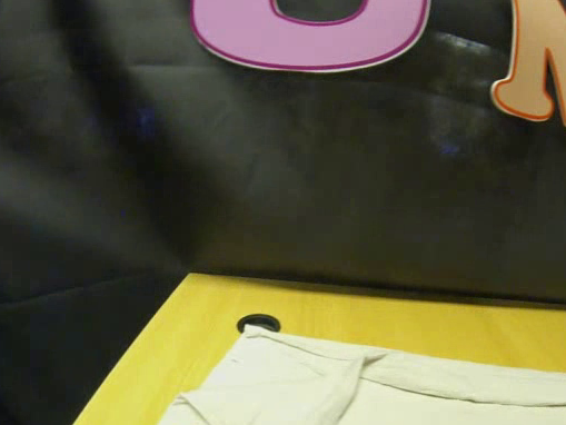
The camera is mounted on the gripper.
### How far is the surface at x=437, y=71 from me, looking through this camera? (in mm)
219 millimetres

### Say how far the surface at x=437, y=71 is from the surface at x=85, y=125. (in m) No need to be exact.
0.26 metres

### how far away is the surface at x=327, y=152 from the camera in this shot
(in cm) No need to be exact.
26 centimetres

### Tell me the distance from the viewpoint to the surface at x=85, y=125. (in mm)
244 millimetres

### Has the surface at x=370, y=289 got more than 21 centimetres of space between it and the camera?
Yep

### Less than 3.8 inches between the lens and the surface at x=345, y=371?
Nope

